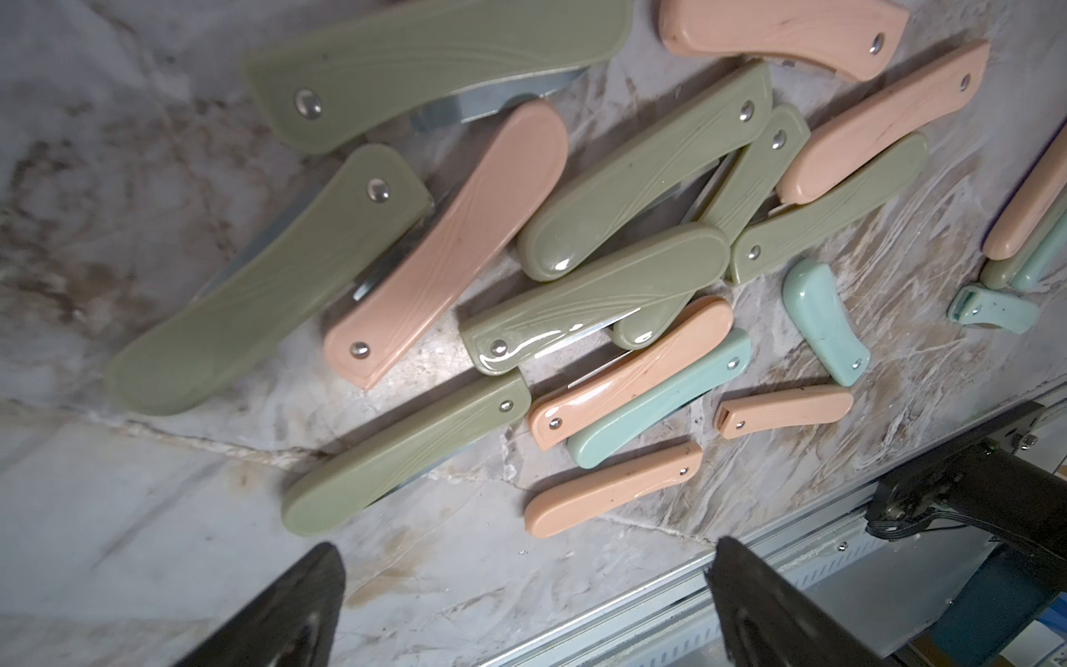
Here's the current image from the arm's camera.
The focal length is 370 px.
Physically, the sage-green fruit knife @ (402, 452) is about 96 mm in length.
The span of the sage-green fruit knife @ (402, 452) from edge to edge is 21 mm.
As the crow flies, the sage-green fruit knife @ (402, 452) to the sage green knife @ (720, 121) is 151 mm.
Tip to tip, the sage green knife @ (720, 121) measures about 99 mm.
Edge to edge, the sage green knife @ (720, 121) spans 20 mm.
